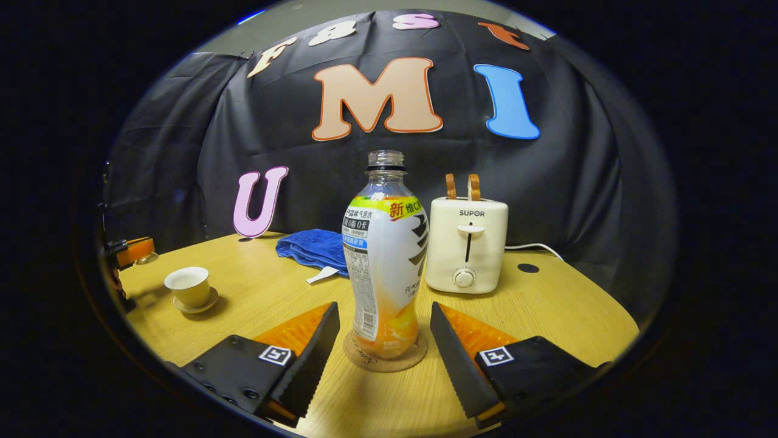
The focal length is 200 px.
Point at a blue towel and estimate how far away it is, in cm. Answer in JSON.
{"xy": [312, 245], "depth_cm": 40.7}
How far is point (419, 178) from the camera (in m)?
0.44
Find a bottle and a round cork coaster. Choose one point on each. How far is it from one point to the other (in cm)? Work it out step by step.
Bottle: pixel (385, 219), depth: about 10.1 cm
Round cork coaster: pixel (368, 362), depth: about 13.8 cm
Difference across the image: about 14.9 cm
Depth difference = 13.8 - 10.1 = 3.7 cm
Straight-line distance = sqrt(difference across the image^2 + depth difference^2) = sqrt(14.9^2 + 3.7^2) = 15.4 cm
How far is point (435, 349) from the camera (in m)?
0.16
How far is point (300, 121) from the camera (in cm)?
44.7
